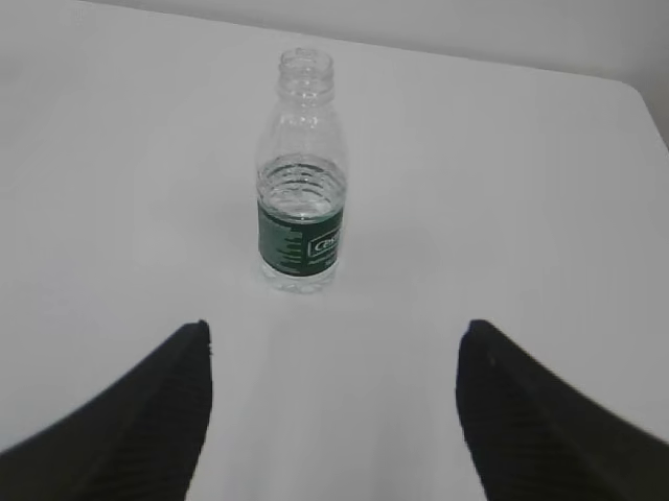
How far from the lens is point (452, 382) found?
341 millimetres

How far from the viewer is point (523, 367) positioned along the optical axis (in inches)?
3.60

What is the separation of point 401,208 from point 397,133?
106mm

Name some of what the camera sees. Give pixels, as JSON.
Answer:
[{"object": "upright Yibao mineral water", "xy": [300, 176]}]

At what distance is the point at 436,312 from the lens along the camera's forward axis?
37.7cm

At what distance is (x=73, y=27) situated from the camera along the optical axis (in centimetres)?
59.4

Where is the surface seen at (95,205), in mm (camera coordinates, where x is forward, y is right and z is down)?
(418, -195, -21)

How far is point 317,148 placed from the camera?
29.6 cm

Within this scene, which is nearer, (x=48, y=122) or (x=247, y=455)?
(x=247, y=455)

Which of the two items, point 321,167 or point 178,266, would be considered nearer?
point 321,167

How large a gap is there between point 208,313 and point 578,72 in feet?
1.82

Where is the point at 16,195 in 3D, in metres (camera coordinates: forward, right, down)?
(0.417, -0.258, -0.029)

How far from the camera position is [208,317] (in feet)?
1.17

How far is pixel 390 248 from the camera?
41.4cm

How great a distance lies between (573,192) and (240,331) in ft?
1.08

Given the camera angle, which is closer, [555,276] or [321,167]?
[321,167]

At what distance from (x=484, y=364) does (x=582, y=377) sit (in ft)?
0.98

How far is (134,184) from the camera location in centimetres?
43.7
